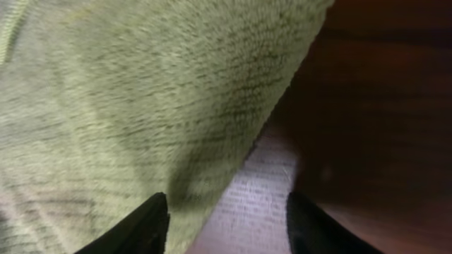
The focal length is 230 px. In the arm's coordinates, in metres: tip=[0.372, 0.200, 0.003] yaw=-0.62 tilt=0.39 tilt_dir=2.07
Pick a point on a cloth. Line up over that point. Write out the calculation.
Cloth: pixel (145, 81)
Going straight down, the gripper lands at: (234, 192)
Error right in the picture ≈ -0.045 m
Error up in the picture ≈ 0.050 m
Picture right, in the arm's axes = (cos(yaw), sin(yaw)) = (cos(-0.62), sin(-0.62)) = (0.814, -0.581)
Picture up, in the arm's axes = (-sin(yaw), cos(yaw)) = (0.581, 0.814)
Move = error right × picture right + error up × picture up = -0.045 × (0.814, -0.581) + 0.050 × (0.581, 0.814) = (-0.008, 0.067) m
Goal = tip + move = (0.372, 0.200) + (-0.008, 0.067) = (0.364, 0.267) m
Length of the move = √((-0.008)² + 0.067²) = 0.067 m
Lined up before the move (within 0.02 m)? 0.067 ≥ 0.02, so no
